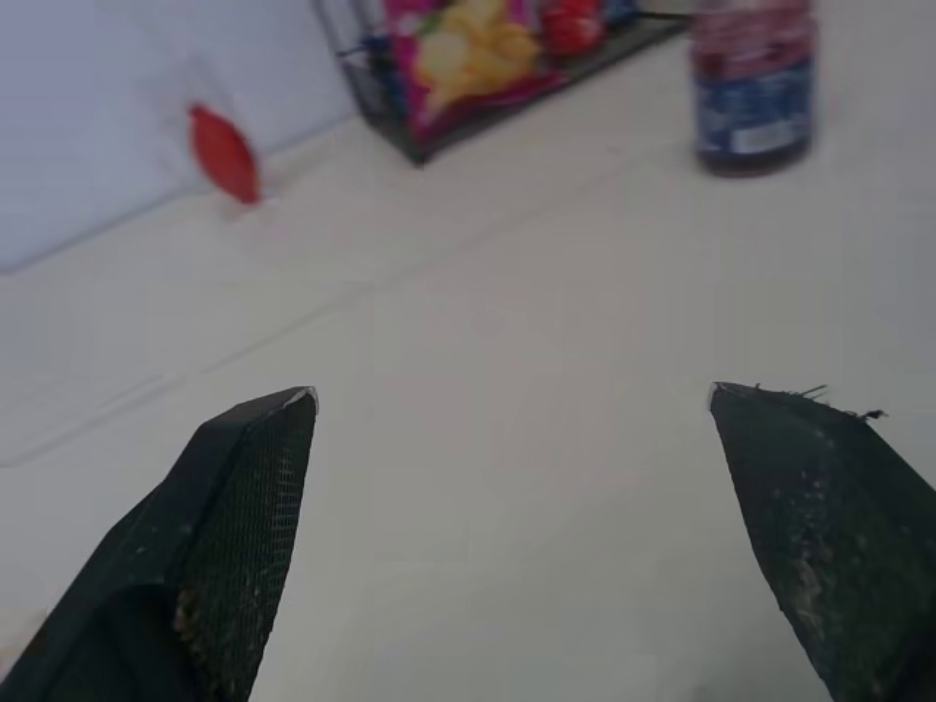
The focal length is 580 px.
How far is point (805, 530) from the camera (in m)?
0.07
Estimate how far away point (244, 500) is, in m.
0.07
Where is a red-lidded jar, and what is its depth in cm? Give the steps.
Pixel: (752, 44)
Edge pixels: (695, 88), (813, 88)
Size in pixels = 813 − 695 = 118 px
Physical size ≈ 5.4 cm
Depth = focal length × physical size / size in pixels = 580 × 5.4 / 118 = 26.5 cm
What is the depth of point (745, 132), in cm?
28.2
